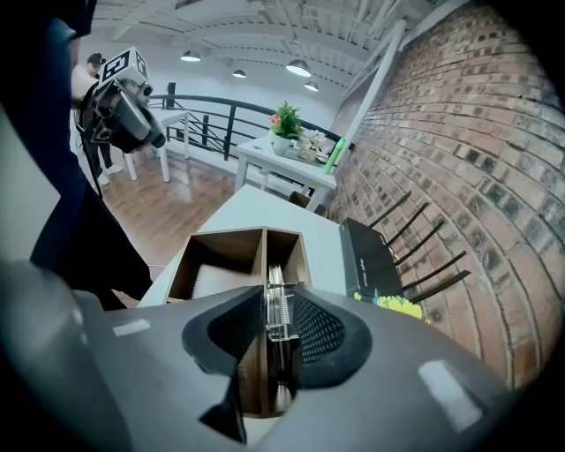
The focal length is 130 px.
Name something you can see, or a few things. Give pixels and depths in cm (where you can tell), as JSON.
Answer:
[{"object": "container", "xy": [216, 241], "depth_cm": 18.3}, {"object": "spring", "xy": [275, 305]}]

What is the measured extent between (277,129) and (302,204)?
741mm

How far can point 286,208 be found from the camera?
1.318ft

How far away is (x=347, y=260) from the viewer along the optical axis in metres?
0.30

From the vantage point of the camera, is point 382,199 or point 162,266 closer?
point 382,199

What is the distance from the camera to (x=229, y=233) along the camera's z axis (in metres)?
0.17

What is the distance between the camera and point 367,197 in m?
0.73

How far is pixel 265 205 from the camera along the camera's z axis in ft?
1.26

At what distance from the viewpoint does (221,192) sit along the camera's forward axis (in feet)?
4.92

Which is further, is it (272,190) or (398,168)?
(272,190)

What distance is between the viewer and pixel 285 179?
1.95 m

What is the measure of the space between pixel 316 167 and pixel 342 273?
26.93 inches

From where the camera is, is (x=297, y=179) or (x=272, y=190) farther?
(x=272, y=190)

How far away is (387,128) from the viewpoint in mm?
689

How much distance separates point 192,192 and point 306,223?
4.953ft

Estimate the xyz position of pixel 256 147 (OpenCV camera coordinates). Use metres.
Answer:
(-0.142, -0.437, 0.713)

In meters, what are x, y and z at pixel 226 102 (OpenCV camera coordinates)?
(-0.654, -1.443, 1.215)

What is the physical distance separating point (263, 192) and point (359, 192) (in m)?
0.74
